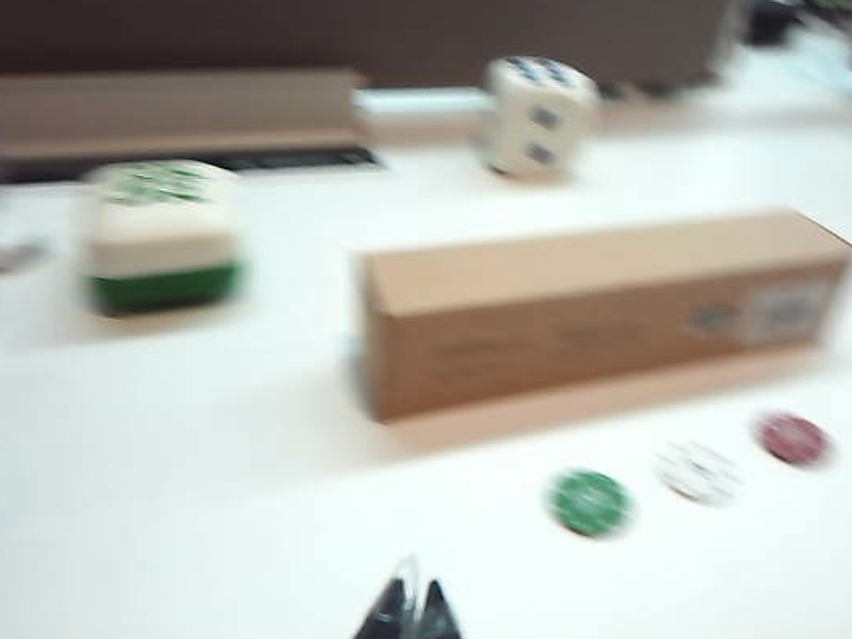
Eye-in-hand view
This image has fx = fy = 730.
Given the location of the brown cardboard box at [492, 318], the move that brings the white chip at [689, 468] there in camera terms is 9.9 centimetres to the left, 7.5 centimetres up and 0.4 centimetres back.
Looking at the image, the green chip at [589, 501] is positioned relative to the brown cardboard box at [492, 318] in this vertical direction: down.
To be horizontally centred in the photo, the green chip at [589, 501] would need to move left.
